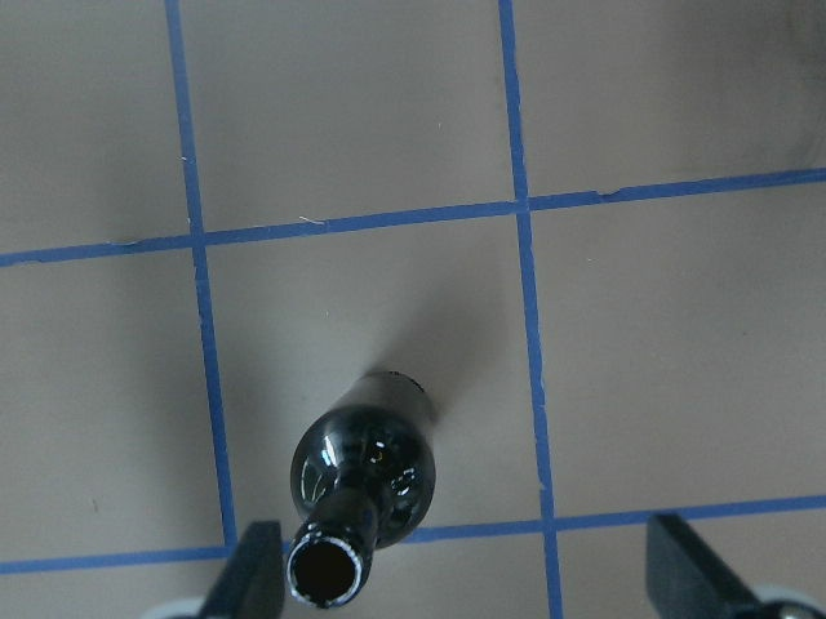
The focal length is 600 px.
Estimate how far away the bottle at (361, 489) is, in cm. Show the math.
Real size ≈ 7.0 cm
Endpoints: (291, 487), (433, 493)
Size in pixels = √((433 − 291)² + (493 − 487)²) = 142 px
Distance = focal length × real size ÷ size in pixels = 600 × 7.0 ÷ 142 = 29.6 cm
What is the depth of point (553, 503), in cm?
44.6
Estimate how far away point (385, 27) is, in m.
0.432
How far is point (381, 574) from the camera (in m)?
0.453
